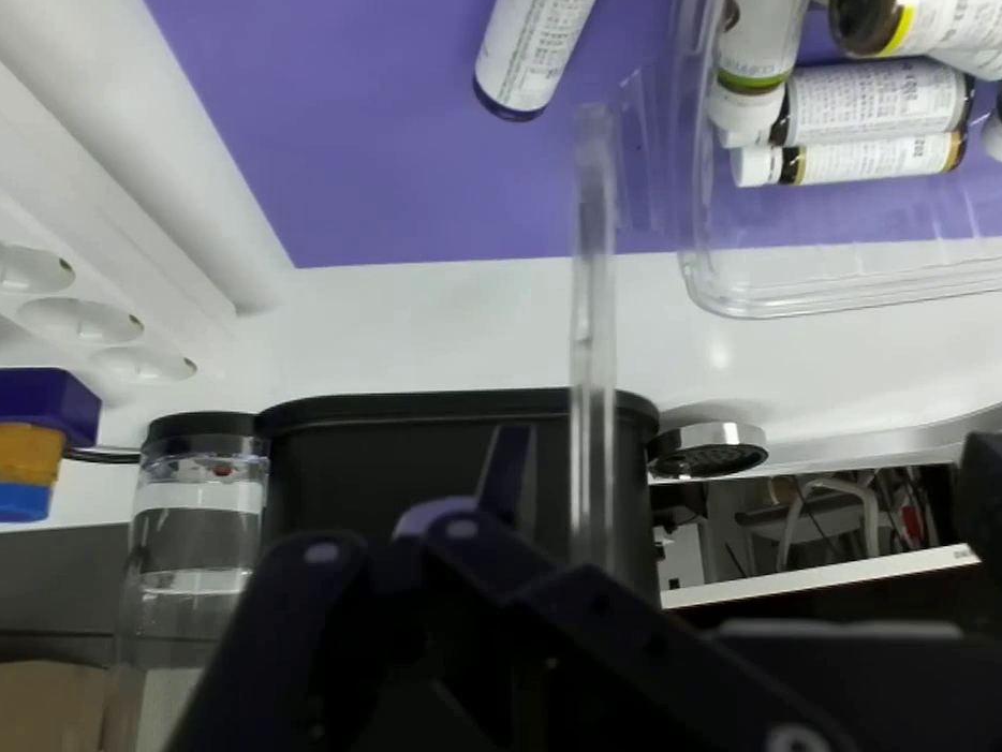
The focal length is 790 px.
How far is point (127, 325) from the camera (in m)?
0.316
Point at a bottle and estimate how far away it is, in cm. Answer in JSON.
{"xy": [540, 13], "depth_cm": 20.4}
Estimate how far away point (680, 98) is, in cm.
25.0
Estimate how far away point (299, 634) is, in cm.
9.2
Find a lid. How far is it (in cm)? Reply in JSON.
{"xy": [740, 112], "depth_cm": 22.9}
